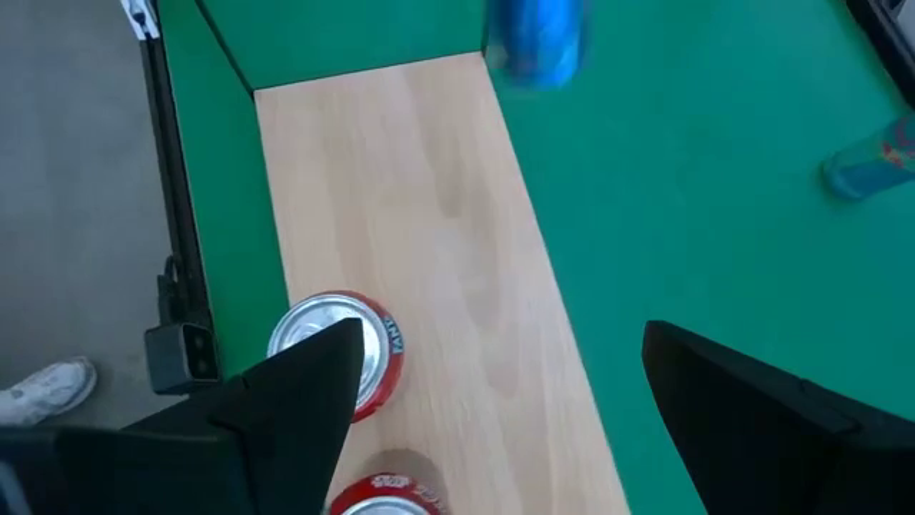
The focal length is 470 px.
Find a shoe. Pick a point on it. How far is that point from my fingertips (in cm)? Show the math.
Where the fingertips would meet: pixel (504, 339), depth: about 10.9 cm
Shoe: pixel (52, 389), depth: about 96.1 cm
Ahead = object depth - fingertip depth = 96.1 - 10.9 = 85.2 cm
Right of the fingertips: about -86.3 cm
Down from the fingertips: about 25.2 cm
Distance = sqrt(ahead^2 + right^2 + down^2) = sqrt(85.2^2 + (-86.3)^2 + 25.2^2) = 123.9 cm
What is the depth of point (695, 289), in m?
0.41
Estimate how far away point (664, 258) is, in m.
0.42
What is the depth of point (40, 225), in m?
1.15
